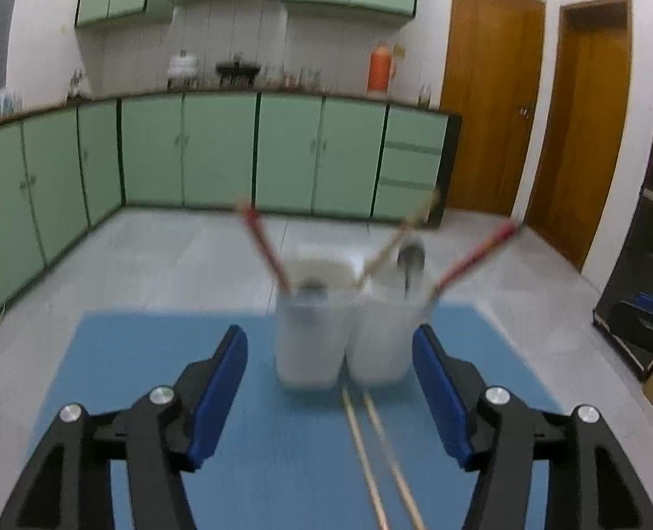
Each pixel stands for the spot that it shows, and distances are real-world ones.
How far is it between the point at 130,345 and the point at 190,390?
1.106ft

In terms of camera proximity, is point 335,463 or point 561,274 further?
point 561,274

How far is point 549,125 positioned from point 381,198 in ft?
5.619

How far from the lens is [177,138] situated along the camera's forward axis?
71.90 inches

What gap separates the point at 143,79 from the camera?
2062mm

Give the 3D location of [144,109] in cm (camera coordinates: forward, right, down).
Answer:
(171.1, -116.0, -97.6)

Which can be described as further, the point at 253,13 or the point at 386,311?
the point at 253,13

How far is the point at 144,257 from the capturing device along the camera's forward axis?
1.516 m

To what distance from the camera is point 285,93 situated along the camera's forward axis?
67.85 inches

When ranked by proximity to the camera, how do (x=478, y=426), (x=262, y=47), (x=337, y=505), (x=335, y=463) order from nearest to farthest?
(x=478, y=426), (x=337, y=505), (x=335, y=463), (x=262, y=47)

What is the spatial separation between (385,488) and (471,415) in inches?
8.97

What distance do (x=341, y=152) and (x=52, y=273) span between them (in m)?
1.778

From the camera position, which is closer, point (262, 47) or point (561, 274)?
point (561, 274)

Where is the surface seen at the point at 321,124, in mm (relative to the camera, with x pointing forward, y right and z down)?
(1823, -28, -819)

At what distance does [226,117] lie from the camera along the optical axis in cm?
178.5

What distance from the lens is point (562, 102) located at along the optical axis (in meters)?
2.033

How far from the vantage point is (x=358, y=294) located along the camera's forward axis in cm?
27.7

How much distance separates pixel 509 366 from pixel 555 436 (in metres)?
0.377

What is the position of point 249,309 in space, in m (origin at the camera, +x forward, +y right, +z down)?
(1.271, -0.301, 0.176)

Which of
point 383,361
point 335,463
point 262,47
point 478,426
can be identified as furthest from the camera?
point 262,47

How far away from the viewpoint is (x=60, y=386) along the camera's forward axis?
0.868 feet

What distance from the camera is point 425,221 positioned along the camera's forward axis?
2.150 m

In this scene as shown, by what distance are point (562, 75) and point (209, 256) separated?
9.933 ft
